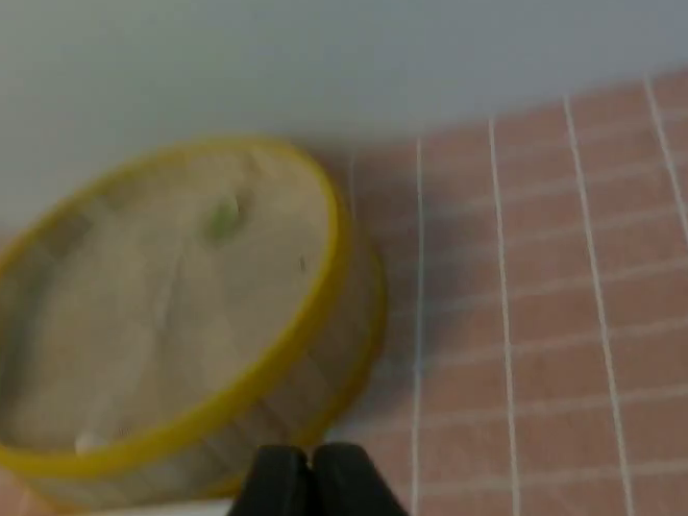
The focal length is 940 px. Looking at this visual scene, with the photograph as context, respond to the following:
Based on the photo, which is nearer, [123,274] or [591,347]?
[591,347]

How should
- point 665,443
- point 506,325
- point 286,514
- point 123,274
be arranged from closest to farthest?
point 286,514 < point 665,443 < point 506,325 < point 123,274

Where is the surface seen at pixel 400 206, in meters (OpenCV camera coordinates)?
(0.036, -0.033, 0.614)

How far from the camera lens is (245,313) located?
54.8 centimetres

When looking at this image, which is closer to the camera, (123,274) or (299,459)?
(299,459)

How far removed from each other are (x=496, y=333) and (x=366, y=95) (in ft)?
0.673

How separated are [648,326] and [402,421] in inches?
5.17

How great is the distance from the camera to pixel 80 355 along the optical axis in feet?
1.892

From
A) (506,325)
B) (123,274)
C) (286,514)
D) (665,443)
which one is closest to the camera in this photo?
(286,514)

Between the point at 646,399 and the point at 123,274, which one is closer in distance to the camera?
the point at 646,399

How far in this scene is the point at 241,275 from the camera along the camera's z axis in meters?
0.576

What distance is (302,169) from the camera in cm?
57.5

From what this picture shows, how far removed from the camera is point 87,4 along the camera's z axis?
0.586 metres

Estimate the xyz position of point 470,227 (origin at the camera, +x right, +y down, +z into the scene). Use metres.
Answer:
(0.076, -0.018, 0.577)

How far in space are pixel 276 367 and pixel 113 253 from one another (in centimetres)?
22.2

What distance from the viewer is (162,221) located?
64.0 centimetres

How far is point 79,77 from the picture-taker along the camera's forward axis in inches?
24.89

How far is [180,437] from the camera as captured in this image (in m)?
0.454

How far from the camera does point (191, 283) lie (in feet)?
1.936

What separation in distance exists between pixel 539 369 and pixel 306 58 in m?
0.257

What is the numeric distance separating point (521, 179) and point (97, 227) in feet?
0.935

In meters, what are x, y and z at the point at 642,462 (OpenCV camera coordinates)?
(0.133, 0.091, 0.433)

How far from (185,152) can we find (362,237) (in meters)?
0.157
